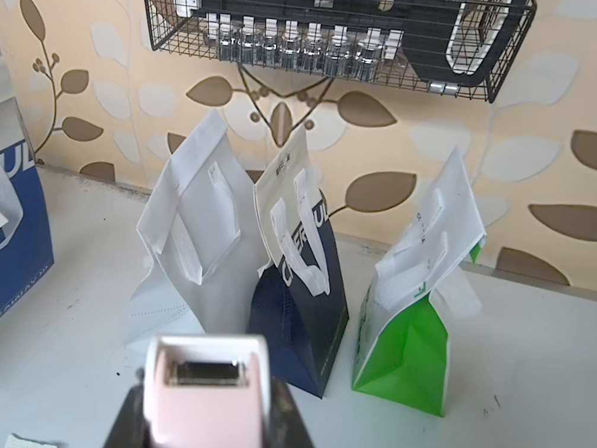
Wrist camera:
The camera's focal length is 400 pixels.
Work out how far the surface at (378,399) is from the camera's viewpoint. In cm, please. Round it.
=> 54
What distance is there between the surface at (378,399) and the surface at (89,172)? In cm, please. Round it.
=> 67
How far does the surface at (405,203) lie from the point of view of this shot? In cm, please. Round it.
=> 70
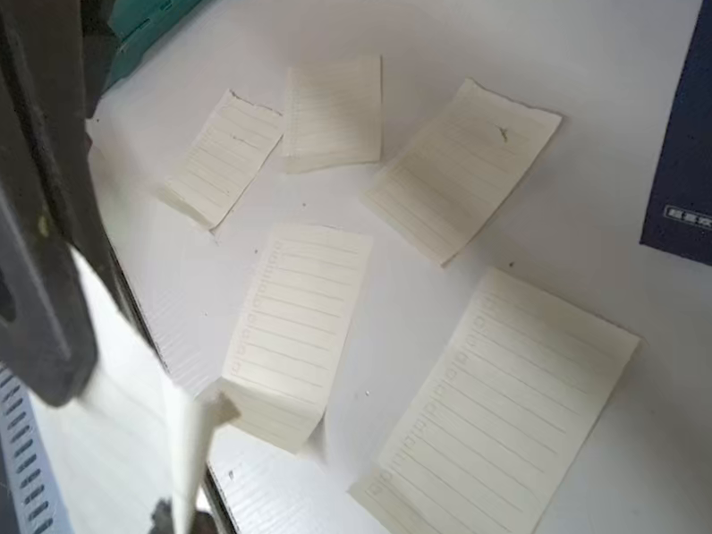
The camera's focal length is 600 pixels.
Work out how far the receipt at (122,432) is from the camera's viewpoint. In cm, please. Round it.
=> 11
What distance is there between the surface at (392,453) and the receipt at (122,432)? In cm, please. Round it.
=> 24
How far does the surface at (309,137) lie from the point of view of this shot? In cm, please. Round it.
=> 44
